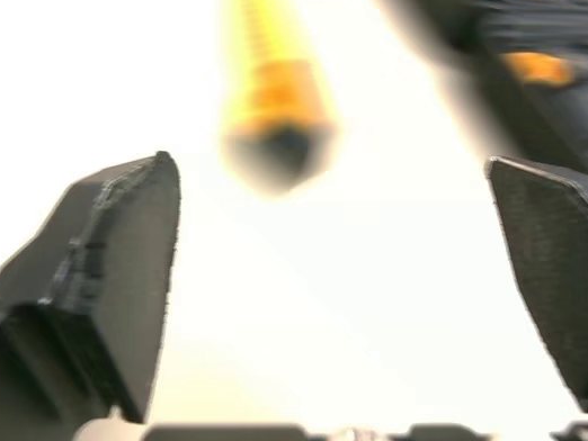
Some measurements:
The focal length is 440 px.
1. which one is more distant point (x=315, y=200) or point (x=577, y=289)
Point (x=315, y=200)
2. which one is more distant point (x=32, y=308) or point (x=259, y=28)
Point (x=259, y=28)
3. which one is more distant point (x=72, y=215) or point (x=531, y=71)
Point (x=531, y=71)
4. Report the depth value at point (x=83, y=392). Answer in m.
About 0.065 meters
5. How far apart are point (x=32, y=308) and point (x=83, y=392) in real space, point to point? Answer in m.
About 0.017 meters
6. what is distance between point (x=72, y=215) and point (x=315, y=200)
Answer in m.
About 0.098 meters
